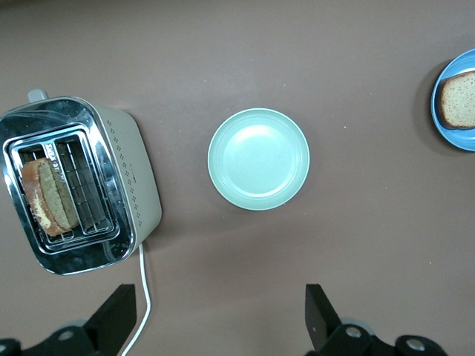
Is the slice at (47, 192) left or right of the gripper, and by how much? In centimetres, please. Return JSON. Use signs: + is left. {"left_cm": 23.6}
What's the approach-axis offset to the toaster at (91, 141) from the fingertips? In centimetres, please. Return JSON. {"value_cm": 23.7}
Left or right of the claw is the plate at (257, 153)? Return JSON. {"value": "right"}
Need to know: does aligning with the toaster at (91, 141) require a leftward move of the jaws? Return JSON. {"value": true}
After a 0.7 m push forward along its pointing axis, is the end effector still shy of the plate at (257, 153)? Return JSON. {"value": false}
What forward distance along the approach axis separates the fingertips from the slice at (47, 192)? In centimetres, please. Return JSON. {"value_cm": 20.3}
